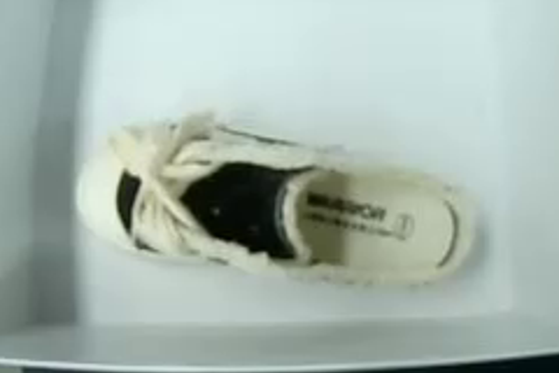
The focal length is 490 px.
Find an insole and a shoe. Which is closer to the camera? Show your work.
Insole: at (369, 222), depth ≈ 31.6 cm
Shoe: at (199, 189), depth ≈ 27.6 cm
Compare the depths: 27.6 < 31.6
Closer: shoe
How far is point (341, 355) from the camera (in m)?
0.226
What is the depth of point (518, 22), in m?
0.286
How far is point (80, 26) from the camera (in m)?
0.335
